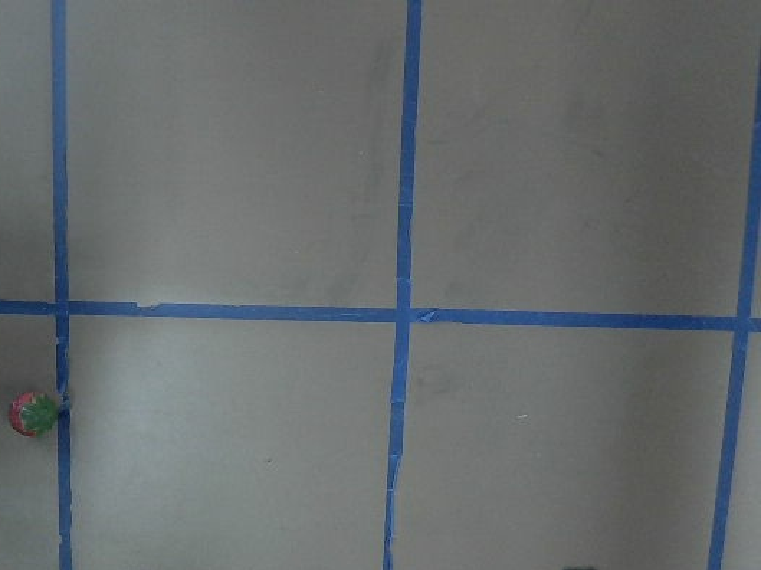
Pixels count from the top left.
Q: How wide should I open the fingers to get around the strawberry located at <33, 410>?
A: 3.1 cm.
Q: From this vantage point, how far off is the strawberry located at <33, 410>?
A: 45.9 cm.
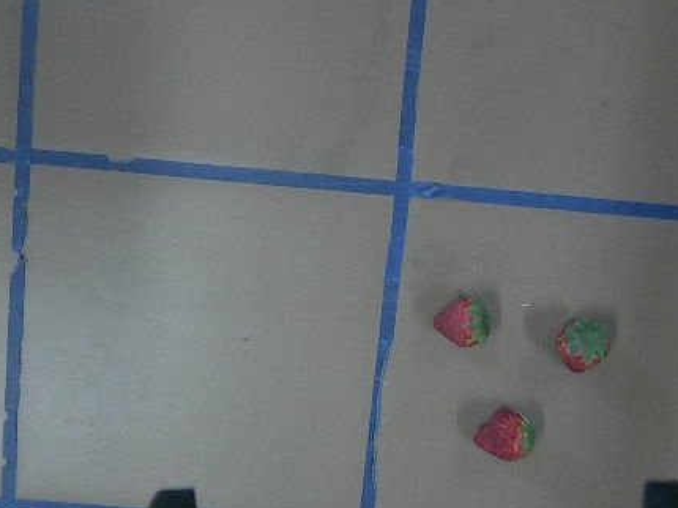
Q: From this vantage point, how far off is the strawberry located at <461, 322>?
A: 45.7 cm.
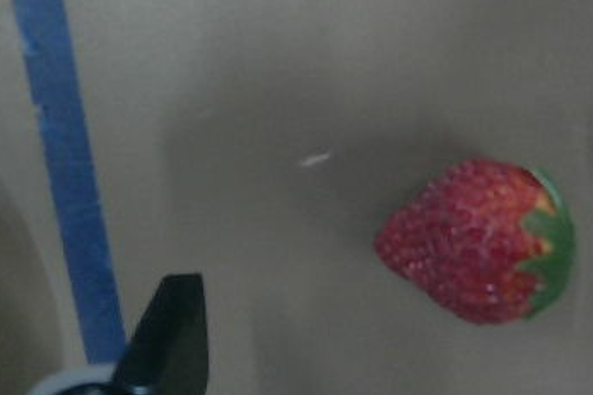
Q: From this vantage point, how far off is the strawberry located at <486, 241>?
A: 14.5 cm.
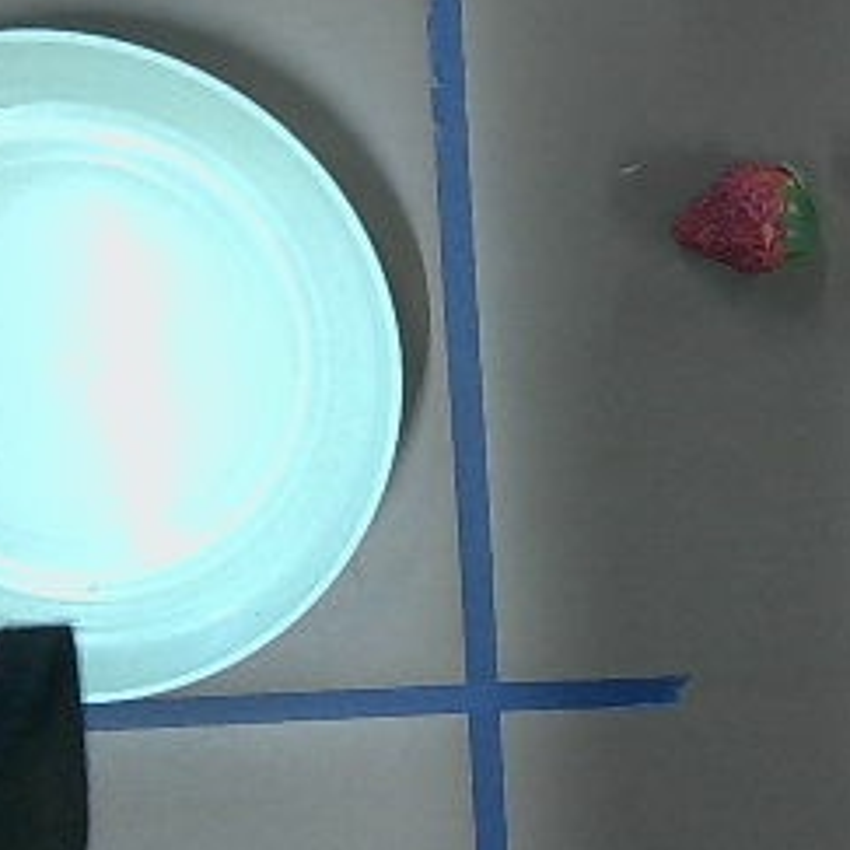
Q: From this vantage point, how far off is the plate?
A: 47.6 cm.
